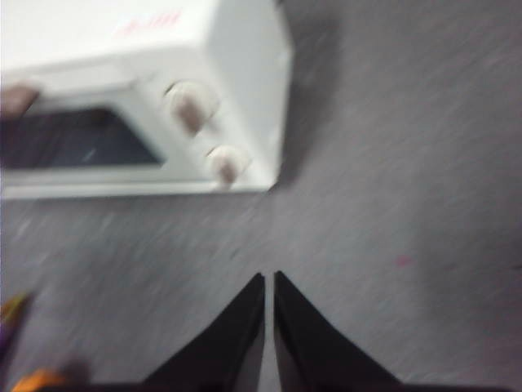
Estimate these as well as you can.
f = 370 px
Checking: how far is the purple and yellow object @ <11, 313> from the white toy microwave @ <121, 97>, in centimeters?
27.9 centimeters
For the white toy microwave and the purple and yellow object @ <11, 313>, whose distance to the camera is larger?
the purple and yellow object
